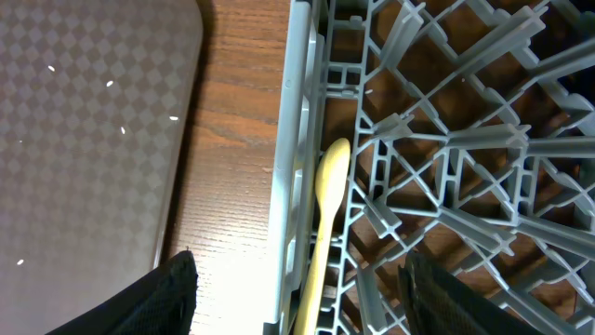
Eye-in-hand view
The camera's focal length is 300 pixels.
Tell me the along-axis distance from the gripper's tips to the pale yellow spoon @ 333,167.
11.7 cm.
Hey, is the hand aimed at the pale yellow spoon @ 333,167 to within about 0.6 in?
No.
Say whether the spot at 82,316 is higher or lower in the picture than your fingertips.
Lower.
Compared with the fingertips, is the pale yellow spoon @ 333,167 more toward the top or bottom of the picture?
Top.
